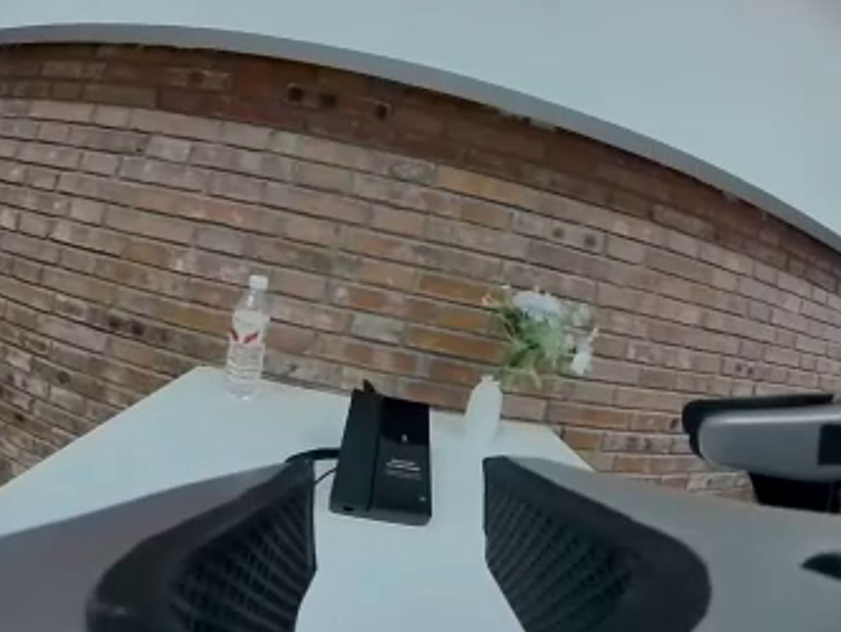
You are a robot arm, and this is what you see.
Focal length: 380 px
Q1. Planning a pinch grasp on the telephone: how wide is it in centimetres? Return JSON.
A1. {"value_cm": 12}

